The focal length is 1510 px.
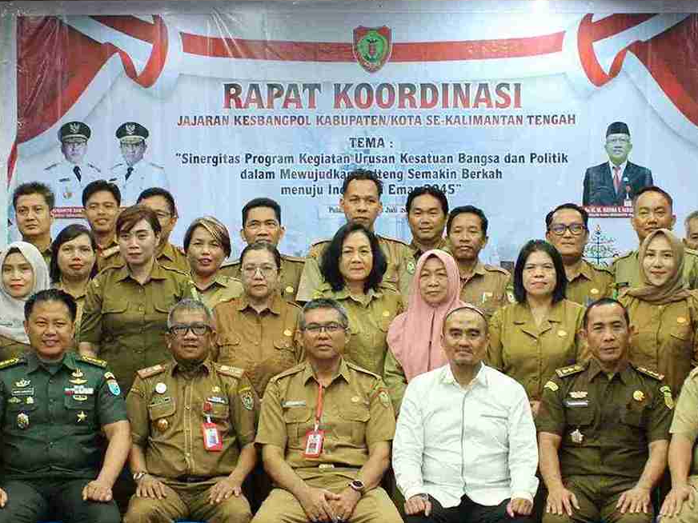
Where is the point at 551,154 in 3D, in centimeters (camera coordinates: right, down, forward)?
(117, -62, 872)

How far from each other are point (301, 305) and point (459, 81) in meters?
3.04

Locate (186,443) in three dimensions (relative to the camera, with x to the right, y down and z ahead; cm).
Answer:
(-60, 67, 551)

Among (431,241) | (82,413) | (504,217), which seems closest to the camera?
(82,413)

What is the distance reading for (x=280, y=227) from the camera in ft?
23.8

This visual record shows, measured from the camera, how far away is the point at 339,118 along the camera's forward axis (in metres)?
8.78

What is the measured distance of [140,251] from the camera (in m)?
6.00

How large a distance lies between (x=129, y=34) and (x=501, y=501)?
14.6ft

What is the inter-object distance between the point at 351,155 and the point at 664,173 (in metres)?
1.80

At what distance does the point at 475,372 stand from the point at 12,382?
170cm

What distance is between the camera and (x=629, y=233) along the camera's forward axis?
28.6 feet

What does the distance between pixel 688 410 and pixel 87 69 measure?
4.61 metres

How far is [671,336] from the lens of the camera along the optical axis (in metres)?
5.94

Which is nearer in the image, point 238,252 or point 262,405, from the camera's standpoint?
point 262,405

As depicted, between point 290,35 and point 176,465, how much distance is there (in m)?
3.88

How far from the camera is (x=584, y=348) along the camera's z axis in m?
5.68

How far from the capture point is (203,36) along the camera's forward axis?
878 cm

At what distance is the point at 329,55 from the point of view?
8.77 m

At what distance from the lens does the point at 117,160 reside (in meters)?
8.76

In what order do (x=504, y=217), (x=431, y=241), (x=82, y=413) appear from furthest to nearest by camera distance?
1. (x=504, y=217)
2. (x=431, y=241)
3. (x=82, y=413)

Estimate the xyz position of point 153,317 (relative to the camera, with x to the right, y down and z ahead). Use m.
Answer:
(-0.79, 0.22, 6.04)

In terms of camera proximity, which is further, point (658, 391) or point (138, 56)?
point (138, 56)

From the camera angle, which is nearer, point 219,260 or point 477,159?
point 219,260
